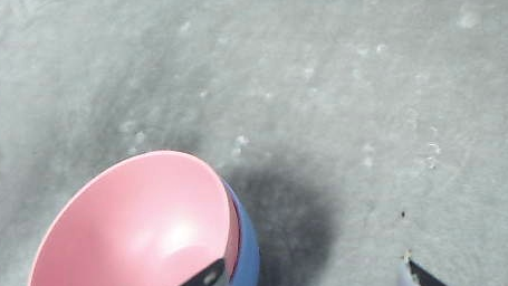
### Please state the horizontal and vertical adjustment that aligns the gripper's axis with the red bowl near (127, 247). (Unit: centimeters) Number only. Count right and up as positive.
-14.4, -12.3

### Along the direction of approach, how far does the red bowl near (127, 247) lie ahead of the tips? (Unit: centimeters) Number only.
23.1

